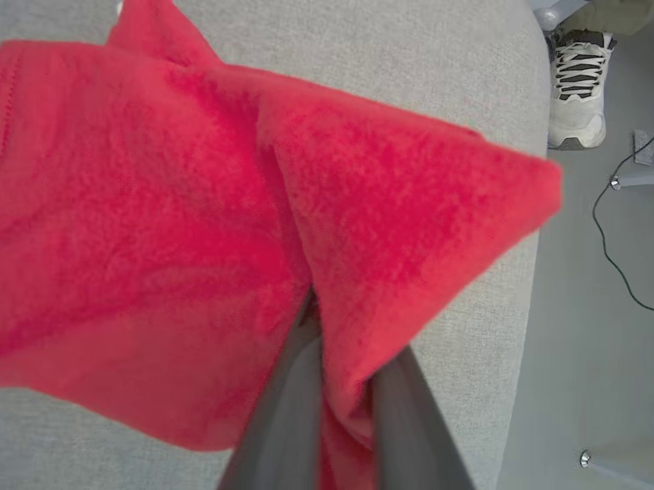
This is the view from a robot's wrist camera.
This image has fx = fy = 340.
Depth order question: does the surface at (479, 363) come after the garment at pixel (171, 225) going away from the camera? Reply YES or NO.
YES.

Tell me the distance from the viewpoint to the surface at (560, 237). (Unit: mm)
Around 918 mm.

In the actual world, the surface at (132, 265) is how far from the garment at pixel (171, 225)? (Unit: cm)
Around 2.5 cm.

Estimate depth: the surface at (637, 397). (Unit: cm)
Around 98.3 cm.

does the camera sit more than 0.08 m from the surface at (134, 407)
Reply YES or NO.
YES.

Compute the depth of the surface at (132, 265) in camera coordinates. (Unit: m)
Around 0.152 m.

